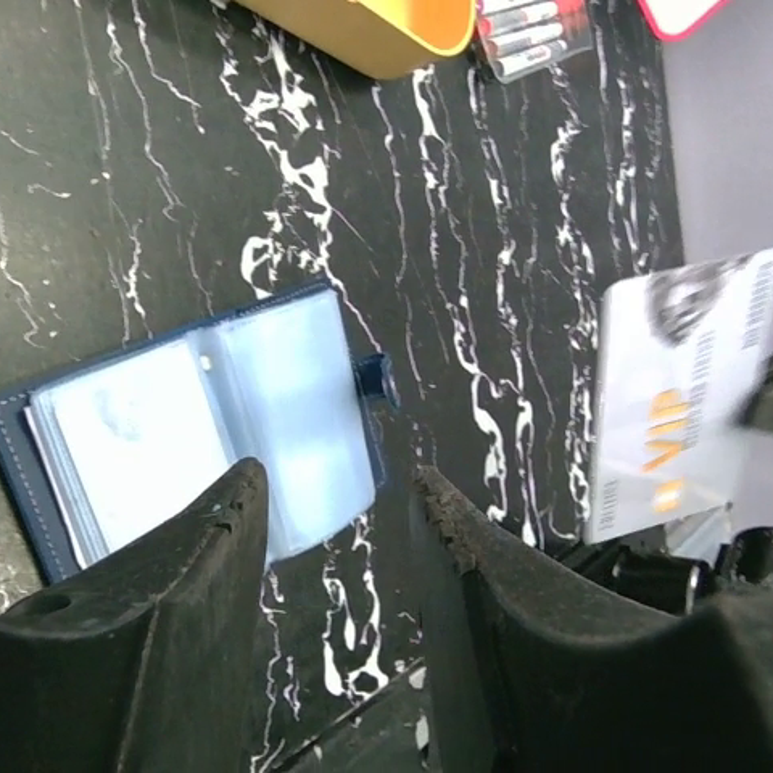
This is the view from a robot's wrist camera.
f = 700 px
the pale credit card at (688, 314) from gripper fingertips	106 mm
